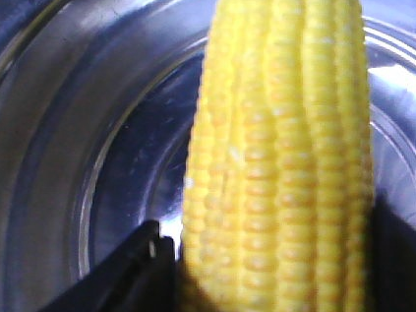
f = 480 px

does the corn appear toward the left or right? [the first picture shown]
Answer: right
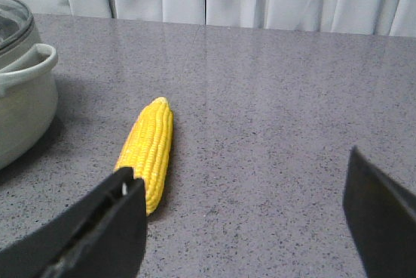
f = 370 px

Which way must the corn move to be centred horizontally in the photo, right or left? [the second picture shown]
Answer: right
